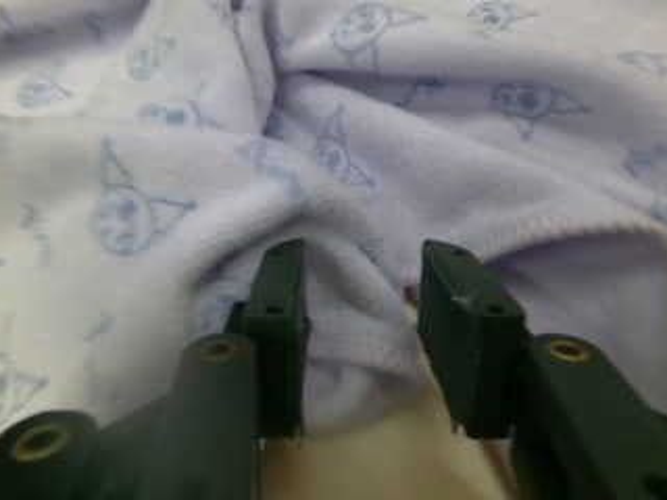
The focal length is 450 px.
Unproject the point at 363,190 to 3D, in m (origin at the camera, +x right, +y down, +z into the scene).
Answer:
(0.010, -0.021, 0.158)

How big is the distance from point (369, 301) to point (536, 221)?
0.05m

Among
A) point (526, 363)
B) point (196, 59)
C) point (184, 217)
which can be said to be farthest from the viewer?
point (196, 59)

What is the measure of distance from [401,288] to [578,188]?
56 millimetres

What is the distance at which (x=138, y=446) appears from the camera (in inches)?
2.53

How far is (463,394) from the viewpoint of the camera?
0.08 m

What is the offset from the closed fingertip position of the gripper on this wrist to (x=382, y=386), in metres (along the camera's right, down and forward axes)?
(0.005, 0.027, -0.001)

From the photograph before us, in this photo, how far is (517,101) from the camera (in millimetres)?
163

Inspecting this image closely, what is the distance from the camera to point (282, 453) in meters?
0.11

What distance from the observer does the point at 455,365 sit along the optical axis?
0.09 m

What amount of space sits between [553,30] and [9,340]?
0.21 m

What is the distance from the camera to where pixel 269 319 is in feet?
0.25

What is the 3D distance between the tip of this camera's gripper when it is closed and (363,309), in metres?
0.01

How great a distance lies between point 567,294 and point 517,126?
72mm

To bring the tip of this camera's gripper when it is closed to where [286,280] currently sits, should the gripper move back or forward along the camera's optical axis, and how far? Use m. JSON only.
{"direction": "back", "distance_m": 0.025}

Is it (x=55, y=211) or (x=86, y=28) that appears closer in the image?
(x=55, y=211)

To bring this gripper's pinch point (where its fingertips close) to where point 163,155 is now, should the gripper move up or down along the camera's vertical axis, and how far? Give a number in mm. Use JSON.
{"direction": "up", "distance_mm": 31}

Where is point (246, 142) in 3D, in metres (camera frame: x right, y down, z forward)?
(-0.023, -0.028, 0.119)

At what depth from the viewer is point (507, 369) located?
0.08m

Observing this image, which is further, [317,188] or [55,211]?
[55,211]

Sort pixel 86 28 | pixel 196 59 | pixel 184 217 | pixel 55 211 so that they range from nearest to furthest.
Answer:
pixel 184 217, pixel 55 211, pixel 196 59, pixel 86 28

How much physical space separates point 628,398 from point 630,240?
62 mm

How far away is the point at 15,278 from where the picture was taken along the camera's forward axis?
135mm

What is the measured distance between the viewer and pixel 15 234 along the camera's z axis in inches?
5.63

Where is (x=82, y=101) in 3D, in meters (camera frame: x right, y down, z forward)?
(-0.108, -0.064, 0.191)

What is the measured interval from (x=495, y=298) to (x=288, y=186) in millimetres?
53

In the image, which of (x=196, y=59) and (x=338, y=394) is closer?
(x=338, y=394)
